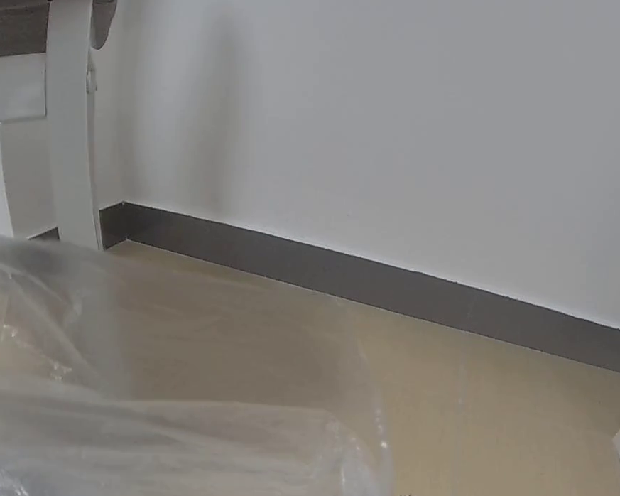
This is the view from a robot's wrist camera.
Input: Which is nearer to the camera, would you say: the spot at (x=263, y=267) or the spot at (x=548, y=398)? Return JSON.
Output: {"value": "spot at (x=548, y=398)"}
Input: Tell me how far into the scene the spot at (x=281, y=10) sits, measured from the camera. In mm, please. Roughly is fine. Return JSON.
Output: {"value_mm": 592}
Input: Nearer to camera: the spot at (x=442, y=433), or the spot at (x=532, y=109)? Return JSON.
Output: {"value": "spot at (x=442, y=433)"}
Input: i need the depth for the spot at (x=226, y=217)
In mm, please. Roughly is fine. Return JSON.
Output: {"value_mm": 767}
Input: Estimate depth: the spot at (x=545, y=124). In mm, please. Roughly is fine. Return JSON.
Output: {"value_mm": 487}
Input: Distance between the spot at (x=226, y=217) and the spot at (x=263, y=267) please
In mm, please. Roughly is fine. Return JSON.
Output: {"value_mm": 128}
